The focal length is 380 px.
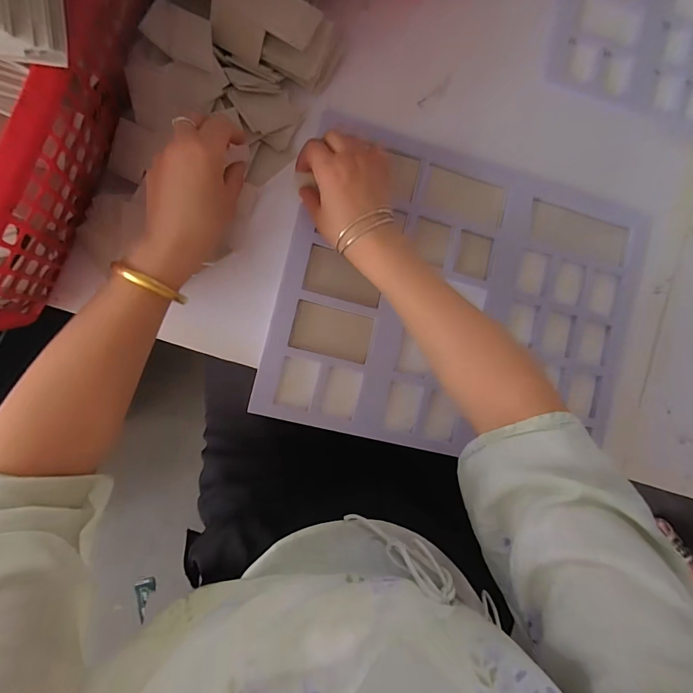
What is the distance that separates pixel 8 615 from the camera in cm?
19.6

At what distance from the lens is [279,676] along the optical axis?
0.215 meters

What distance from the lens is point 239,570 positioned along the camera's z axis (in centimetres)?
41.9

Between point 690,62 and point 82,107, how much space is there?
0.718 m

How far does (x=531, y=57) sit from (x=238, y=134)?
39.8cm

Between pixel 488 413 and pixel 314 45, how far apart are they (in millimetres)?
404

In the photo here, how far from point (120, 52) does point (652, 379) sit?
0.689 m

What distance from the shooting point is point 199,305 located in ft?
1.332

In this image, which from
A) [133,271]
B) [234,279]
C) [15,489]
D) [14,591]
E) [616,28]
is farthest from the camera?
[616,28]

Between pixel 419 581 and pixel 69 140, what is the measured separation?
1.475 ft

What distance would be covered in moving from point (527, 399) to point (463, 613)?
6.11 inches

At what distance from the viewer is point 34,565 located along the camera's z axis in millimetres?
218

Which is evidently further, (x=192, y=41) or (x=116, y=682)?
(x=192, y=41)

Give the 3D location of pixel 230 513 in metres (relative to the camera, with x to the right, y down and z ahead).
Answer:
(-0.135, 0.194, 0.442)

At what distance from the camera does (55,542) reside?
23.5 centimetres

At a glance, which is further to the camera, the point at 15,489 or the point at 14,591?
the point at 15,489

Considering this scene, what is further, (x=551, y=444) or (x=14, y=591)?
(x=551, y=444)

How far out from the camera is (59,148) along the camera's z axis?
308mm

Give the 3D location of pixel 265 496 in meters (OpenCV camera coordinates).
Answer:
(-0.092, 0.170, 0.431)

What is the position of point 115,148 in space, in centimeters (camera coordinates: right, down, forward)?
(-23.3, -20.0, 38.6)

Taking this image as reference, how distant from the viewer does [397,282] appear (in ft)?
1.114

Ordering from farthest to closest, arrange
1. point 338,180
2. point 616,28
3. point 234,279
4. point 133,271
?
1. point 616,28
2. point 234,279
3. point 338,180
4. point 133,271

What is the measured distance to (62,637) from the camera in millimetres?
221
